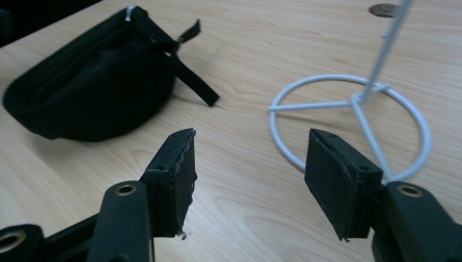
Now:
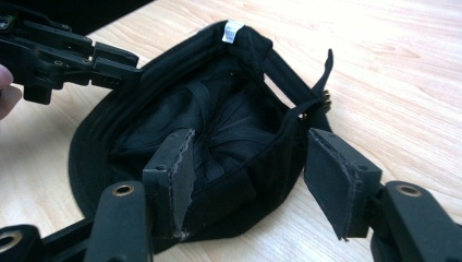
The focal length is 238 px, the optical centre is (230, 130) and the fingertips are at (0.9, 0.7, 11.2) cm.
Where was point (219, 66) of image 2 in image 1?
[130, 42]
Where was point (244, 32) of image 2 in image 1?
[136, 11]
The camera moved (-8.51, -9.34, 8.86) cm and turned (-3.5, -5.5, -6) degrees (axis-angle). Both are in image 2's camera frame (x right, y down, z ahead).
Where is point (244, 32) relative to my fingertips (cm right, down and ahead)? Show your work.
Same point in image 1: (136, 11)
Lens distortion: small
With the camera's turn undone = (136, 11) rotated by (3.5, 5.5, 6) degrees = (172, -12)
Disparity in x = 172 − 244 = -72 px
Pixels from centre = 172 − 230 = -58 px
Depth = (focal length × move right − pixels from centre × move ahead) ÷ disparity = (238 × (-8.51) − (-58) × 8.86) ÷ (-72) = (-2025.38 − (-513.88)) ÷ (-72) = -1511.5 ÷ (-72) = 21.0 cm
Right of the camera = (x − centre x) × depth ÷ focal length = (244 − 230) × 21.0 ÷ 238 = 1.2 cm
Down from the camera = (y − centre y) × depth ÷ focal length = (32 − 130) × 21.0 ÷ 238 = -8.6 cm
Offset = (right, down, depth) − fingertips = (1.2, -8.6, 21.0) − (0.9, 0.7, 11.2) = (0.3, -9.3, 9.8) cm
Between the fingers? no
